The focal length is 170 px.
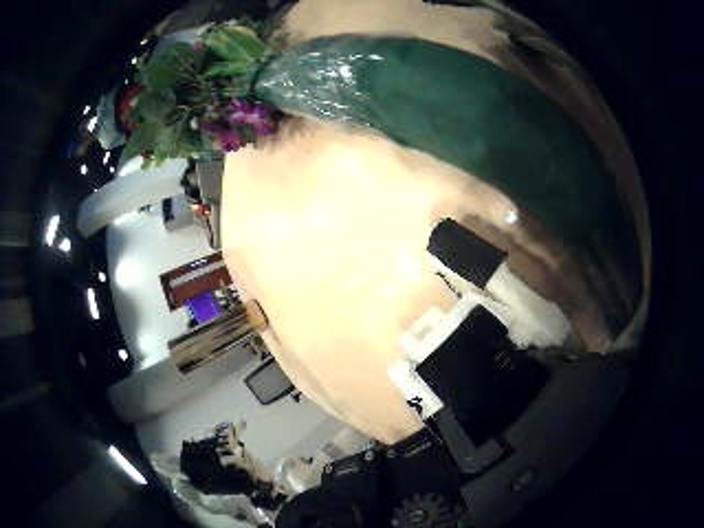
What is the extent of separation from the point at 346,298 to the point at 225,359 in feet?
8.868

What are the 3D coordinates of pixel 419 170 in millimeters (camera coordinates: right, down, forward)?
(37, -47, 76)

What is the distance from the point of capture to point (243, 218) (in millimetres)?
284

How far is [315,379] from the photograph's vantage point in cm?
34.1

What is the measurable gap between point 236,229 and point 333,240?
0.330 metres

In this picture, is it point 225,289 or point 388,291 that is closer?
point 388,291

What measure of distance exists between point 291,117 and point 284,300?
249mm

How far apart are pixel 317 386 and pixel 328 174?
0.458 meters

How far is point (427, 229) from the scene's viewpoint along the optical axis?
84 millimetres

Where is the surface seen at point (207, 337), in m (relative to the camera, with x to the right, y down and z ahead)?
(-0.340, 0.190, 0.305)

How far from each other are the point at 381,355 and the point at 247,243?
31.3cm

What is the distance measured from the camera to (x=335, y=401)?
0.319 metres

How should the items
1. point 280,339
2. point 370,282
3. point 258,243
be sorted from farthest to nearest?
point 280,339 → point 258,243 → point 370,282

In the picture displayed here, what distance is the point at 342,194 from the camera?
0.373 feet

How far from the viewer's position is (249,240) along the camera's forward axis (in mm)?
292

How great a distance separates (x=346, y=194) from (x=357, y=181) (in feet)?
0.043

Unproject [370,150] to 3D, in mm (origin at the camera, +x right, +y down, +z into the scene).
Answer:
(14, -66, 88)

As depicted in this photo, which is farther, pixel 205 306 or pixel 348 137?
pixel 205 306

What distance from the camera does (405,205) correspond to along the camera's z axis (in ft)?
0.288

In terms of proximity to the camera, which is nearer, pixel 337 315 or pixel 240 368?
pixel 337 315

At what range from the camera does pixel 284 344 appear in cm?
39.3

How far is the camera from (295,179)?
14.2 centimetres

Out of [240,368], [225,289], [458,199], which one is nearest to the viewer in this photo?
[458,199]
